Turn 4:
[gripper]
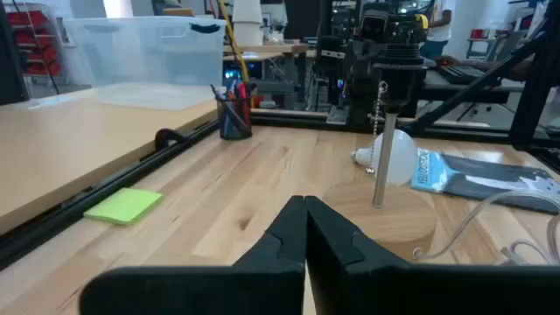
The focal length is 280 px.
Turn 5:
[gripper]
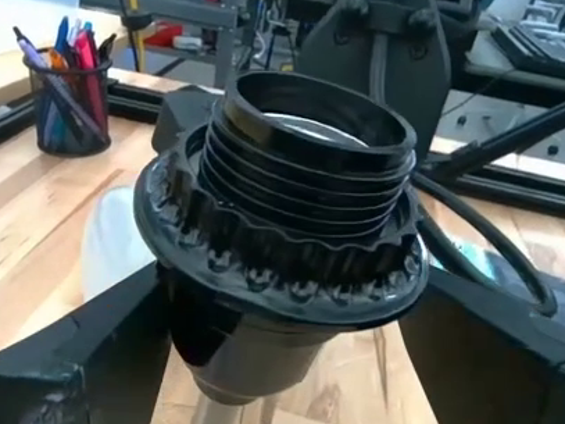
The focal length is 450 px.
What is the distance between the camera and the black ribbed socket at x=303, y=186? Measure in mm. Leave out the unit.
71
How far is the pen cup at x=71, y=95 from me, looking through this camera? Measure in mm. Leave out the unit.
444
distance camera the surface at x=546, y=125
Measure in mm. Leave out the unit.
506
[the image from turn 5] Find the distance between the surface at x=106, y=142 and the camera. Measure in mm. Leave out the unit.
496
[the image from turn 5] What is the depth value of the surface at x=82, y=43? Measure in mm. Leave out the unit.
412
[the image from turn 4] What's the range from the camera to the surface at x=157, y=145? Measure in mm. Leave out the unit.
636
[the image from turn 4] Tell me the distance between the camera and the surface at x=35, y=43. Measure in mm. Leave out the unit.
4649
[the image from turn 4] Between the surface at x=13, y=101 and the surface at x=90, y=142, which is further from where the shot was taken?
surface at x=13, y=101
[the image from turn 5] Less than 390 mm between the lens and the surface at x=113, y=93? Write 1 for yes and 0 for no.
0
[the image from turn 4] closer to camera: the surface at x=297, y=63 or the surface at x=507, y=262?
surface at x=507, y=262
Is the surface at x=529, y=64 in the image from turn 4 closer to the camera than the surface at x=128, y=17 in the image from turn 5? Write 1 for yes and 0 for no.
1
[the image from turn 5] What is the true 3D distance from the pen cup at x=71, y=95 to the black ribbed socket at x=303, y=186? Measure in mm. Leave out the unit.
449
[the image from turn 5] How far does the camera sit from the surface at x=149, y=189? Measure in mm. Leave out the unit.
85
